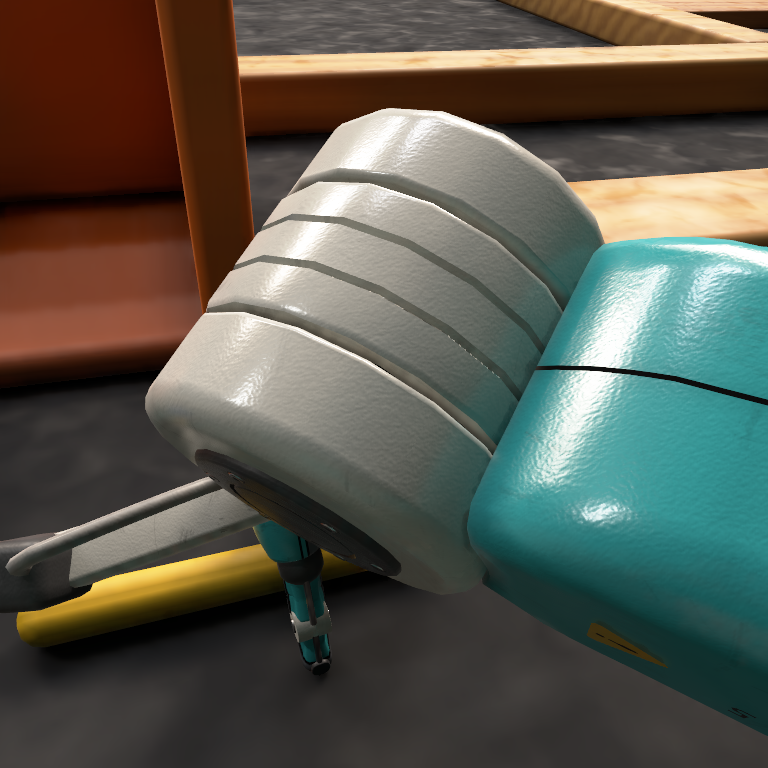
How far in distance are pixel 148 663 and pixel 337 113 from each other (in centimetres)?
59.5

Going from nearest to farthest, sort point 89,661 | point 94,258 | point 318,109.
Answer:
1. point 89,661
2. point 94,258
3. point 318,109

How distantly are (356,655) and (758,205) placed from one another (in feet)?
1.129

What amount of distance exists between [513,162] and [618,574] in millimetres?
57

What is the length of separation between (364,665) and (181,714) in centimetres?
6.0

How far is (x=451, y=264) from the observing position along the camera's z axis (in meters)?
0.091

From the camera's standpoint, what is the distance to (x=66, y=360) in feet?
1.139

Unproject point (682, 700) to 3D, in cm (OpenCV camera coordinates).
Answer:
(9.7, 10.3, 22.5)

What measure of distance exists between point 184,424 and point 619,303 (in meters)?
0.059

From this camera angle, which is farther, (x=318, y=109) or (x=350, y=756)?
(x=318, y=109)

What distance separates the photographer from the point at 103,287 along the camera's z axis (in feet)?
1.312

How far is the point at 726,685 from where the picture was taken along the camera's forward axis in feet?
0.268

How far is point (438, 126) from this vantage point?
9.9 cm

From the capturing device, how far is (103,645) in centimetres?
23.7

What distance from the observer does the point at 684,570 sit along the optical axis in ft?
0.229

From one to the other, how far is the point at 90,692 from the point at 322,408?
191 mm

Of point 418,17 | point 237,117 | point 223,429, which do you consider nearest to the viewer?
point 223,429

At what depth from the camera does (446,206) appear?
0.313 feet

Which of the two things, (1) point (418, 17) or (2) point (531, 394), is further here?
(1) point (418, 17)

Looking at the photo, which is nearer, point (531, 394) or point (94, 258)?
point (531, 394)

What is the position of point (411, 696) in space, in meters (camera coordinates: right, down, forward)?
(0.009, 0.101, 0.224)

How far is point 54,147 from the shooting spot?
0.481m

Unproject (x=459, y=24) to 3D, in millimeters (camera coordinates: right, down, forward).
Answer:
(141, -669, 1294)
